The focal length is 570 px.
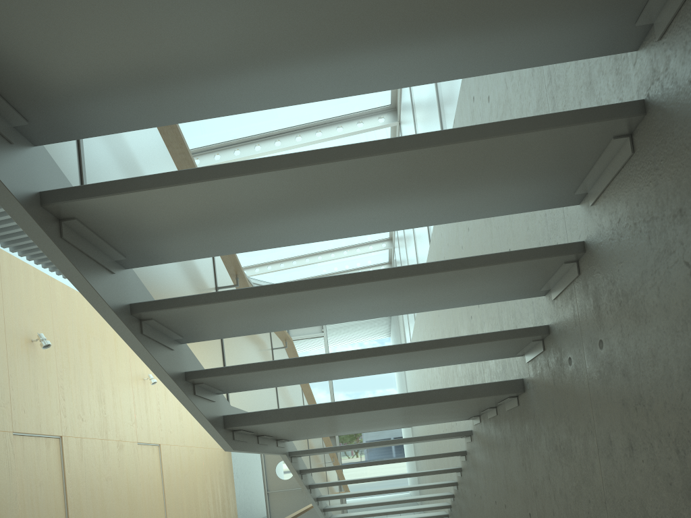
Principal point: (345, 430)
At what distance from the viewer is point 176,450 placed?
1101 cm

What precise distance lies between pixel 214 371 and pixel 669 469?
1703 mm

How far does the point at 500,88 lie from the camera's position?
103 inches

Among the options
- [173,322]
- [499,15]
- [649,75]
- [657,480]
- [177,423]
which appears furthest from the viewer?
[177,423]

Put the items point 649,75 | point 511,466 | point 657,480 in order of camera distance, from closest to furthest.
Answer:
point 649,75
point 657,480
point 511,466

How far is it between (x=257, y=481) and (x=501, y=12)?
14.0 meters

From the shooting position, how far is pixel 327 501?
7385 millimetres

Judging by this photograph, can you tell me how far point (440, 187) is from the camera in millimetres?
1620

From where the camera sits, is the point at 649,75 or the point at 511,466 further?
the point at 511,466

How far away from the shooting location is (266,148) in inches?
323

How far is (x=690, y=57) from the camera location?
1.17m

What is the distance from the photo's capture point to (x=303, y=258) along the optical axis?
43.7 feet

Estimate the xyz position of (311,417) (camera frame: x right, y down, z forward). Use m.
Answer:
(-0.17, -0.07, 2.89)

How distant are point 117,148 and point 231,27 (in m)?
1.08

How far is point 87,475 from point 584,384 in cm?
712

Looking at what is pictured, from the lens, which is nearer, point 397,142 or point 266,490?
point 397,142

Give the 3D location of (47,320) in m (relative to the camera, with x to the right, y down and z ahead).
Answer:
(-3.72, -1.37, 7.15)

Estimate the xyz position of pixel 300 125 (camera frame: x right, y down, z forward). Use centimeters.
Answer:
(-63, -430, 807)

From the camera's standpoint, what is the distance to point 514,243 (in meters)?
2.68

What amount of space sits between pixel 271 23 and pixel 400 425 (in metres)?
3.31

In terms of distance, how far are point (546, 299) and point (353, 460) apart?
1246cm

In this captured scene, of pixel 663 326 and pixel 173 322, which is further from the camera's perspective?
pixel 173 322

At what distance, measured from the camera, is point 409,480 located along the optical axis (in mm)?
14550
